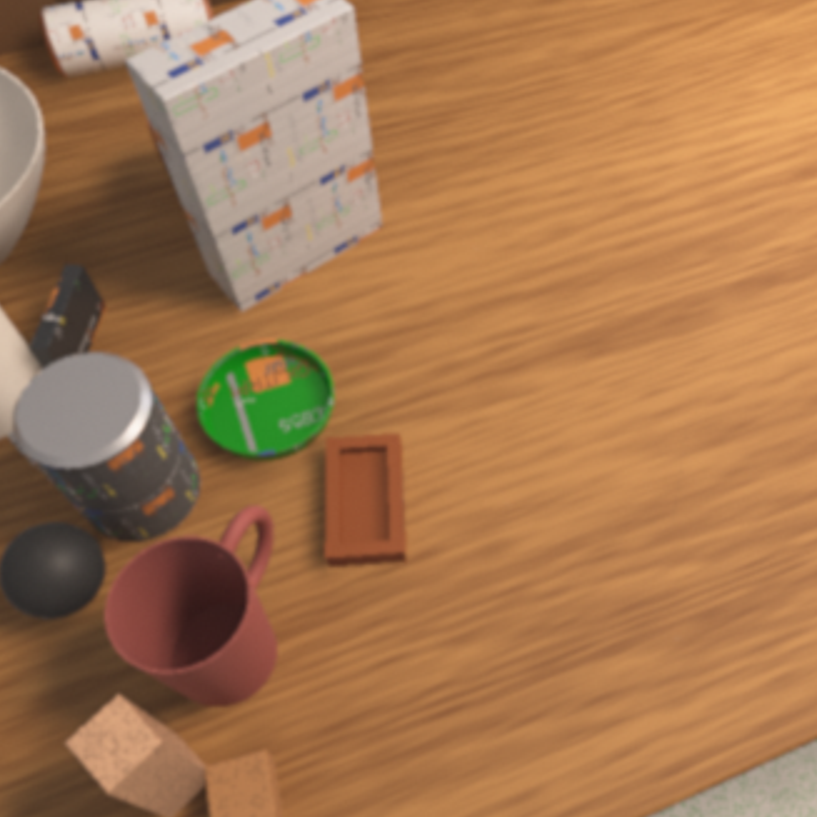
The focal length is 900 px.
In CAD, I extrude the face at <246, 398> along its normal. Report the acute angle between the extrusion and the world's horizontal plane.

90°

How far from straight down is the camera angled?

32°

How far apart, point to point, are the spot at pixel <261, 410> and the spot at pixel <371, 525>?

12 centimetres

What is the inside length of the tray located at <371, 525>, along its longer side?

7 centimetres

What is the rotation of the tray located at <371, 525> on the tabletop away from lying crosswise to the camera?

88°

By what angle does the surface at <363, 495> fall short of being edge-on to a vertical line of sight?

90°

